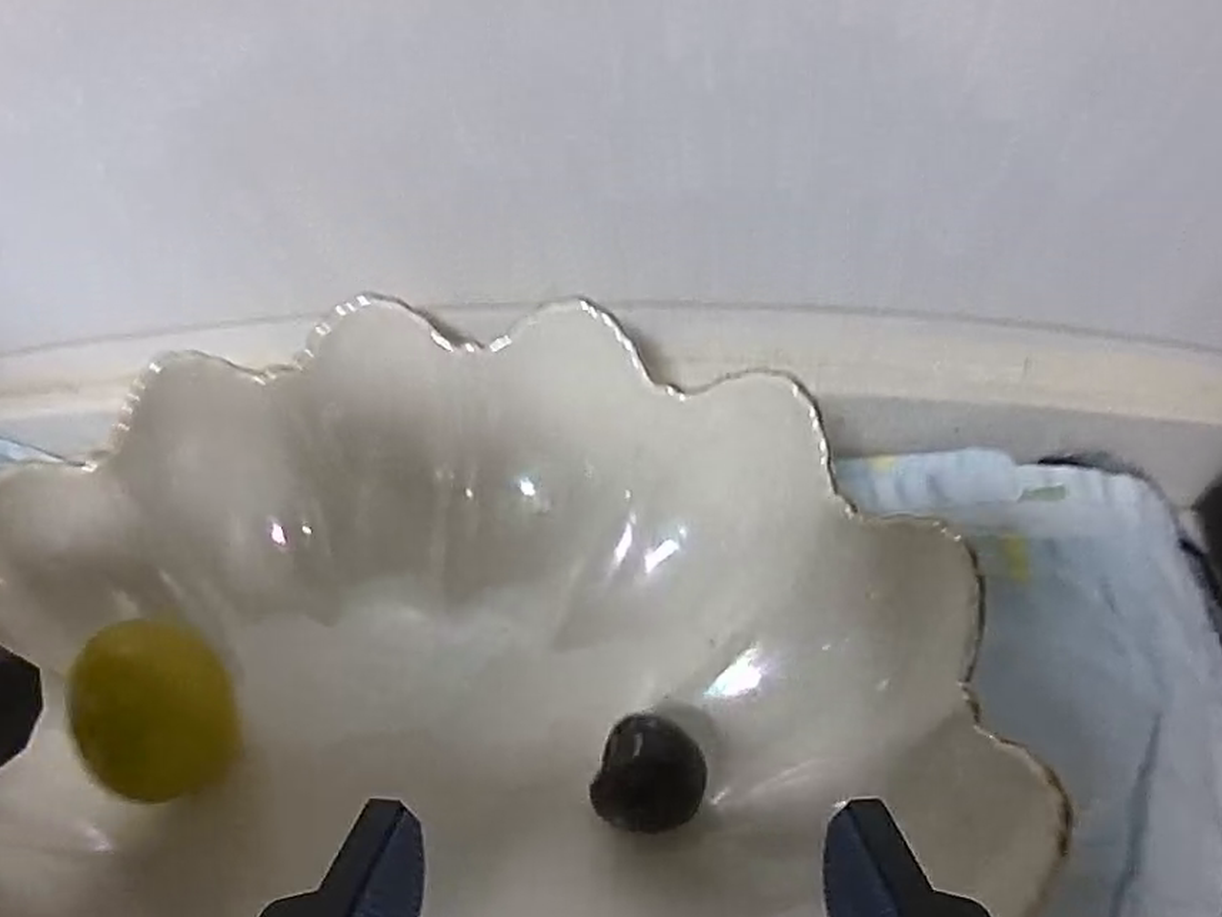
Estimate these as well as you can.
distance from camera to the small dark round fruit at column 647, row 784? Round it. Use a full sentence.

The distance from the camera to the small dark round fruit at column 647, row 784 is 20 centimetres.

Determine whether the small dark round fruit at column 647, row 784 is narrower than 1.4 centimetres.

No.

